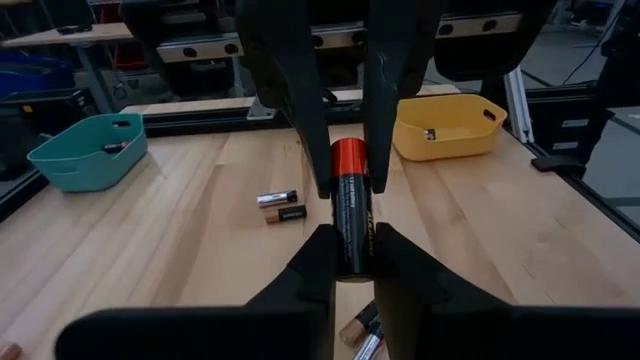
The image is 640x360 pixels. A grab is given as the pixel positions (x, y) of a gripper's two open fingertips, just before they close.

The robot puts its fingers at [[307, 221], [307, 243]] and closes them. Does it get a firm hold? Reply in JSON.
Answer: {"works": false, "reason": "misses"}

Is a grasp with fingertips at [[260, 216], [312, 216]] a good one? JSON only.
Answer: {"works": true}

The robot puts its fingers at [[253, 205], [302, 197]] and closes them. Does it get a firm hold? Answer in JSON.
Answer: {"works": true}

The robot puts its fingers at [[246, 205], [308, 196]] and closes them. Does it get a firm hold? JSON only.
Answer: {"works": true}

